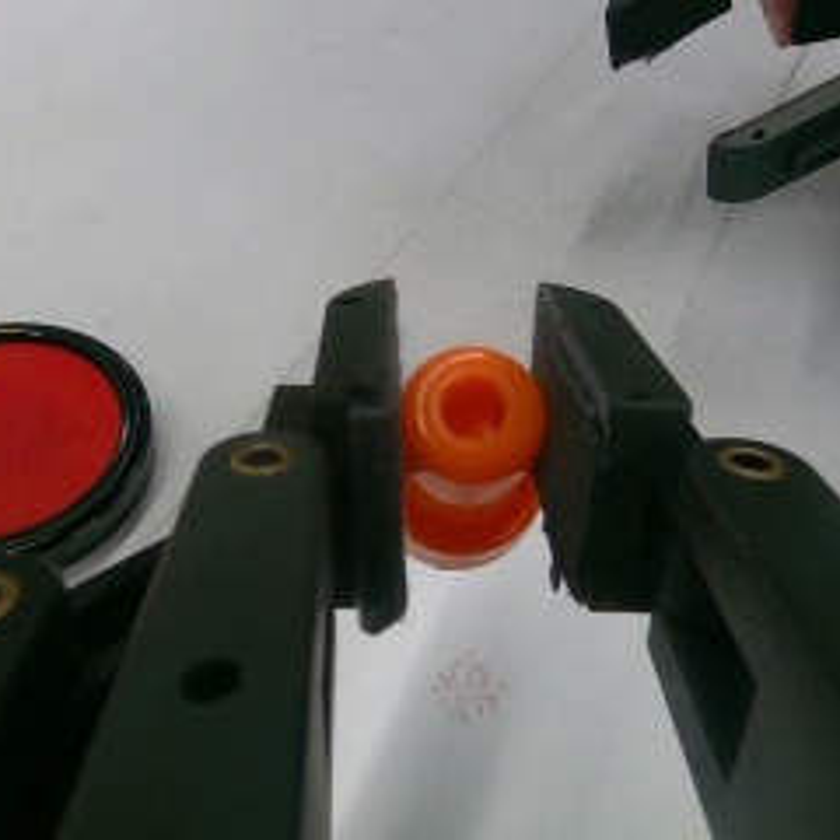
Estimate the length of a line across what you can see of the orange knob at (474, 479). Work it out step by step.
Actual span ~ 3.1 cm
Endpoints: (474, 348), (474, 565)
Span in pixels = 565 - 348 = 217 px
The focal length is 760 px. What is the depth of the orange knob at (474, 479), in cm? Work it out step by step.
Depth = focal length * actual span / span in pixels = 760 * 3.1 / 217 = 10.9 cm
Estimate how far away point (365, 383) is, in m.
0.085
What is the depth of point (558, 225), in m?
0.268
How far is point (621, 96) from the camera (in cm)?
32.3
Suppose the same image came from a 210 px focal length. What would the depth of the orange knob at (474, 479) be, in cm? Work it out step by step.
Depth = focal length * actual span / span in pixels = 210 * 3.1 / 217 = 3.0 cm
